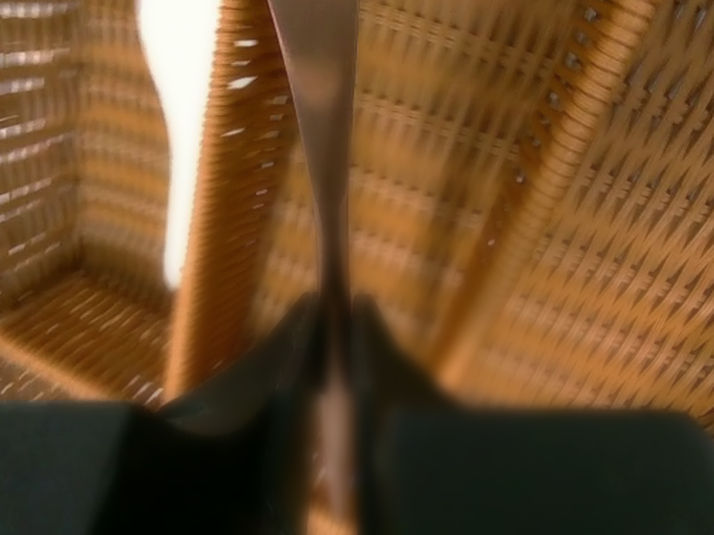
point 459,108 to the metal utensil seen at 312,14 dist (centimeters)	9.4
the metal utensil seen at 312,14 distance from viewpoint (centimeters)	9.3
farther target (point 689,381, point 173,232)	point 173,232
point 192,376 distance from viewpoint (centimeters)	20.9
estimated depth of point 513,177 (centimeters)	17.6
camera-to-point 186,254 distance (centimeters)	17.3
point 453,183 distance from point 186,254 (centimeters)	9.0
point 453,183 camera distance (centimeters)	19.0
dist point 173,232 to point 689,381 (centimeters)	19.8
